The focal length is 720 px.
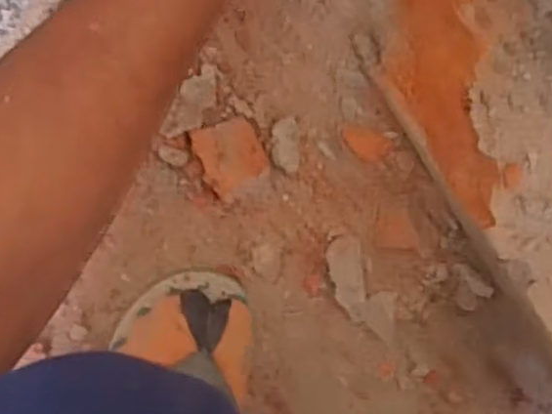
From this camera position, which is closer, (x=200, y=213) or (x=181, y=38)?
(x=181, y=38)

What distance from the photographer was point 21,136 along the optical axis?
0.954 ft

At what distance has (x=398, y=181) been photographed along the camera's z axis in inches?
21.43

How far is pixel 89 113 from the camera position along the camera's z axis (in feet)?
0.974

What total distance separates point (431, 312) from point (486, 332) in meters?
0.045

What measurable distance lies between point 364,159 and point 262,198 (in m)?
0.083

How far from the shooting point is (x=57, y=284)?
317mm

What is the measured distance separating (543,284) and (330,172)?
17.5 centimetres

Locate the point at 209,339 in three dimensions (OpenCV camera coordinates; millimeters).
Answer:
(-48, 96, 522)

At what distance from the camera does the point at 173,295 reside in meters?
0.534

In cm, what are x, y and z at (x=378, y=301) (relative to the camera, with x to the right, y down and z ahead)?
(7.9, 7.3, 55.4)

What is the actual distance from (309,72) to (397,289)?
0.180 metres

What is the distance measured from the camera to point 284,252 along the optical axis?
553mm

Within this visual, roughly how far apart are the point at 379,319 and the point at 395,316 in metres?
0.013

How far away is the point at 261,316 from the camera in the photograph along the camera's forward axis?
0.557 m

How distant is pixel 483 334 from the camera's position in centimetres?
55.4

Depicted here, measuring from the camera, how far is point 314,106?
0.547 meters

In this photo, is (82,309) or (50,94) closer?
(50,94)

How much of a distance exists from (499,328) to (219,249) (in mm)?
225

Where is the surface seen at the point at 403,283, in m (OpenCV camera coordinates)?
(0.099, 0.060, 0.555)

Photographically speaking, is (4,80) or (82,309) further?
(82,309)
